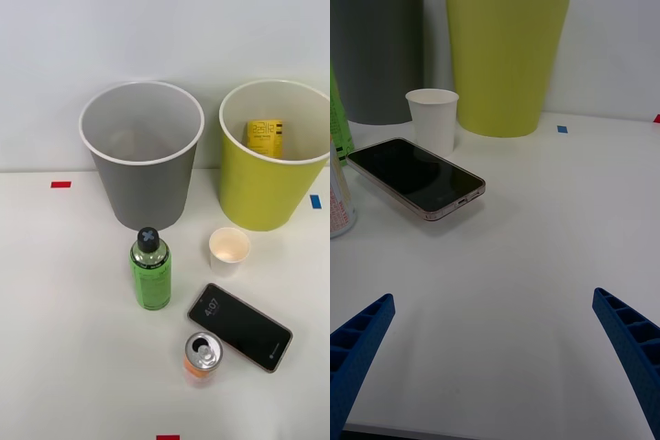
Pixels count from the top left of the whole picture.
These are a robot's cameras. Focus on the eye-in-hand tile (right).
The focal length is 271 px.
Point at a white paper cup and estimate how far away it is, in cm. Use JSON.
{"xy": [433, 117], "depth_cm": 35.9}
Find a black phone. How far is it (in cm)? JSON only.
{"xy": [415, 177], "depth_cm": 28.6}
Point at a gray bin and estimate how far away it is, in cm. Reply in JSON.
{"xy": [379, 59], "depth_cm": 42.4}
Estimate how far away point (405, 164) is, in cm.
30.7
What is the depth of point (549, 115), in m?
0.599
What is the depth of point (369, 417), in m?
0.153
